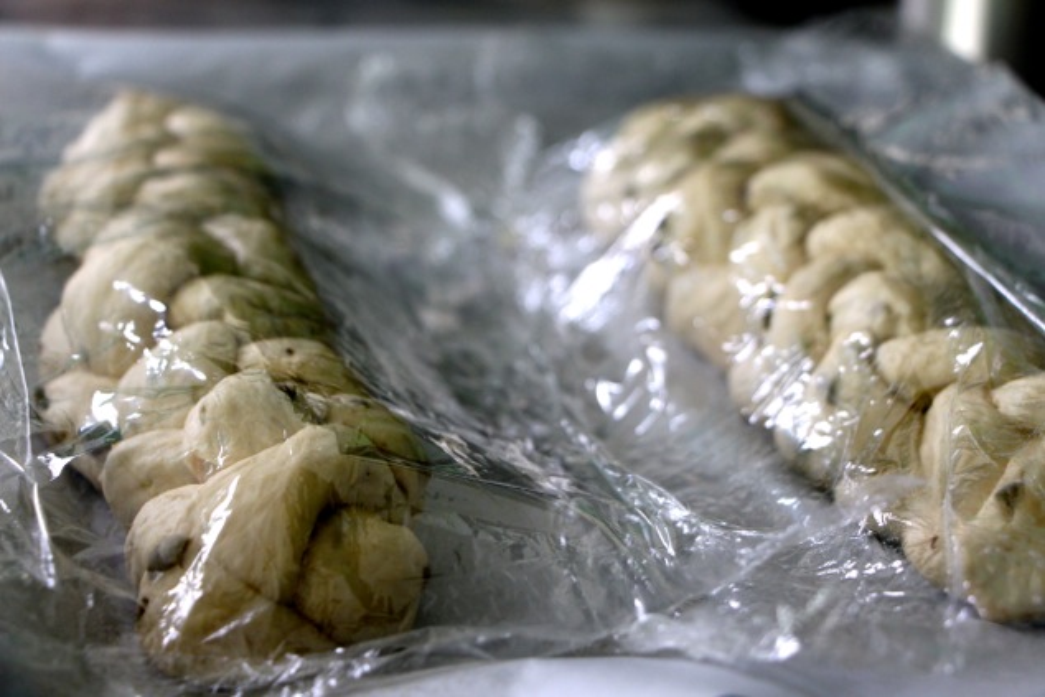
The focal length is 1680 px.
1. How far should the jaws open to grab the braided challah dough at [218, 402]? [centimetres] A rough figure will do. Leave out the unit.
10
